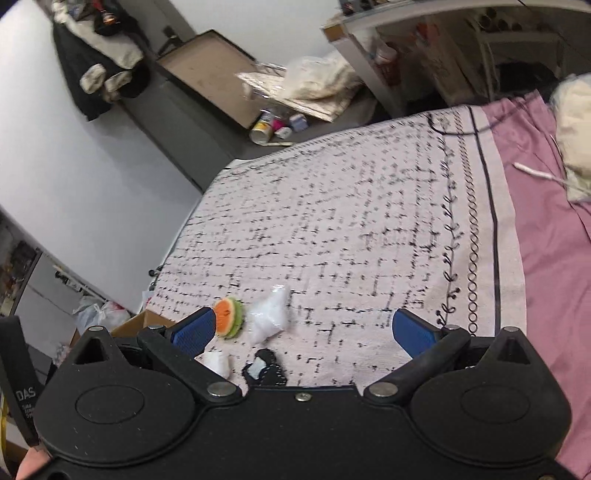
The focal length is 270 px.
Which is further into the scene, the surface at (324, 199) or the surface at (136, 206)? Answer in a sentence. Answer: It would be the surface at (136, 206).
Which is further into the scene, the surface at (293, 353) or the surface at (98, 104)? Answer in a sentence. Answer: It would be the surface at (98, 104).
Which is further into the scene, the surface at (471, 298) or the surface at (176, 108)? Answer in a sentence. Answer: It would be the surface at (176, 108).
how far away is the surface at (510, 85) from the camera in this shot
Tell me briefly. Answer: Close to 0.533 m.
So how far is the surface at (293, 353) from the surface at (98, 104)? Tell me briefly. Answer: Just about 1.564 m.
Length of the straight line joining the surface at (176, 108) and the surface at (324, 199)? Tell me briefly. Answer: 1.234 m or so.
